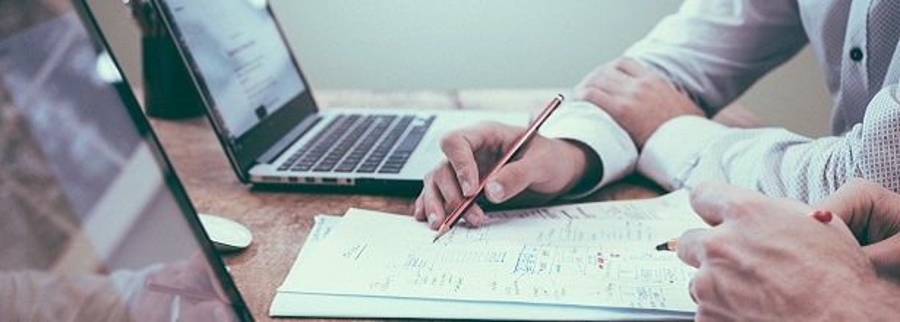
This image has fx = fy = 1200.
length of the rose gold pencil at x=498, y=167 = 166 mm
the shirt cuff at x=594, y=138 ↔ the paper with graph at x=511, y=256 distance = 241 mm
